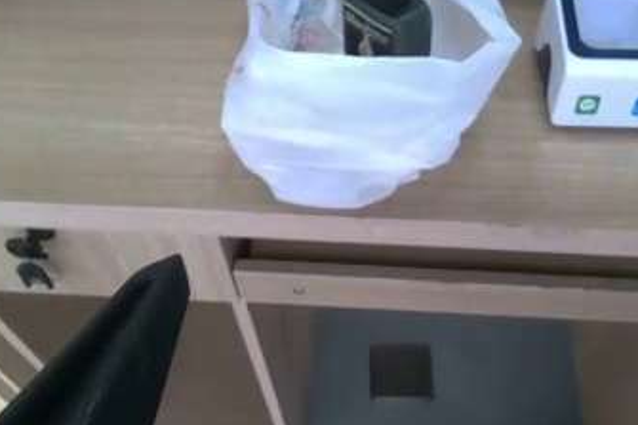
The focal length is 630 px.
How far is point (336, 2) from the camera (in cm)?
56.2
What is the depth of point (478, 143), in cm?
47.6
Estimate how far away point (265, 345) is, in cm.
69.8
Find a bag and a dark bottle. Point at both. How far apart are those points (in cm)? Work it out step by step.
Bag: at (341, 122), depth ≈ 37.7 cm
Dark bottle: at (389, 18), depth ≈ 40.4 cm
Gap in the image plane ≈ 8.2 cm
Depth gap = 40.4 - 37.7 = 2.7 cm
Total distance = sqrt(gap in the image plane^2 + depth gap^2) = sqrt(8.2^2 + 2.7^2) = 8.6 cm
